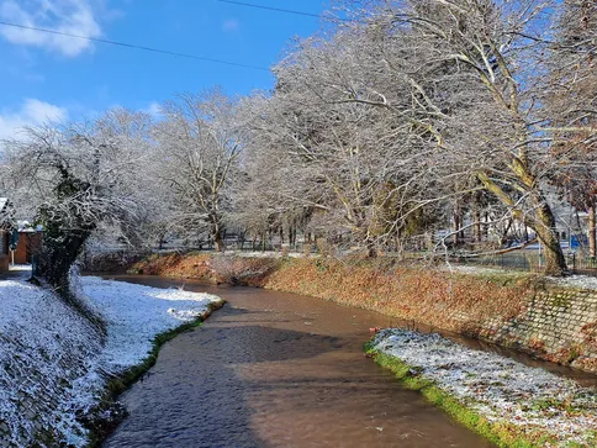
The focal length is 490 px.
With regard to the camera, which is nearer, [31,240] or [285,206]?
[31,240]

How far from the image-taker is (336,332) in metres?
17.7

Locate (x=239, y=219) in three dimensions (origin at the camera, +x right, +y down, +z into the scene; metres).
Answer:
(-4.45, -0.37, 36.73)

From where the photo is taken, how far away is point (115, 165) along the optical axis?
17.2 meters

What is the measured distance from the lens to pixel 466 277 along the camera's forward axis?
1991 centimetres

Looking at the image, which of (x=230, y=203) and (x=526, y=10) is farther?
(x=230, y=203)

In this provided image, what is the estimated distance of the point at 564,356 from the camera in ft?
43.4

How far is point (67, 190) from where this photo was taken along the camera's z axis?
16.4m

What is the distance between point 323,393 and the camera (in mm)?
11139

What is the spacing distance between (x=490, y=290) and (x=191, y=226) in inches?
1109

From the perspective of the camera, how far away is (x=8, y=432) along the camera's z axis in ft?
23.5

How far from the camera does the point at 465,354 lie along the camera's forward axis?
1339cm

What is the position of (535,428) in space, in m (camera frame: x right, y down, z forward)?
(4.04, 3.49, 8.37)

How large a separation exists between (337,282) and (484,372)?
609 inches

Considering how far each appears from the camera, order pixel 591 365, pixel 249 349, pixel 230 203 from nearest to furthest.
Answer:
1. pixel 591 365
2. pixel 249 349
3. pixel 230 203

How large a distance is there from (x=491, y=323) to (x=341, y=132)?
43.4ft

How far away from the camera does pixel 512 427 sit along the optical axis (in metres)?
8.59

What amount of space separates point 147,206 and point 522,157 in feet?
54.9

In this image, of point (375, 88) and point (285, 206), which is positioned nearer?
point (375, 88)

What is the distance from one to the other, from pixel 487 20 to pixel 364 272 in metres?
14.6

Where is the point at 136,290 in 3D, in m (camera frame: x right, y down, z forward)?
(-8.69, 3.57, 25.84)

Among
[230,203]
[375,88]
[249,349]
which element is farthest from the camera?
[230,203]

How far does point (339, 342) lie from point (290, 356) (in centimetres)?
246
